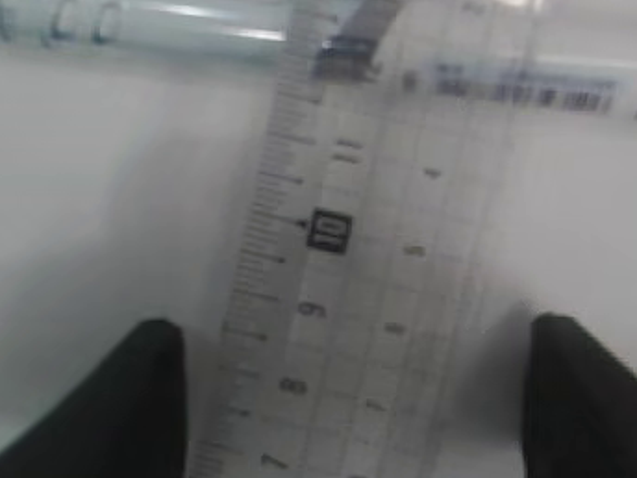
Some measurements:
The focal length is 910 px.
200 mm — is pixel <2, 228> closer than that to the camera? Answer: yes
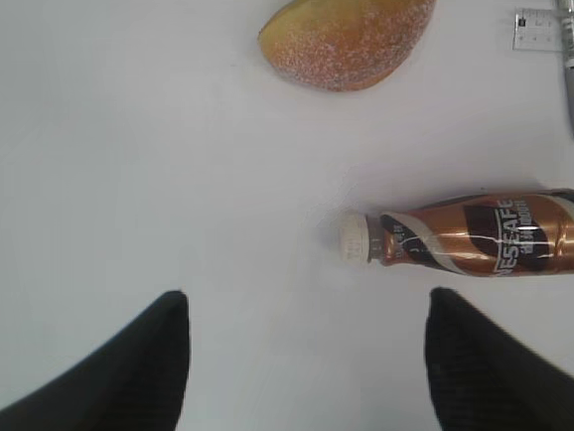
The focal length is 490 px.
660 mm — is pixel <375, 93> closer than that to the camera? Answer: yes
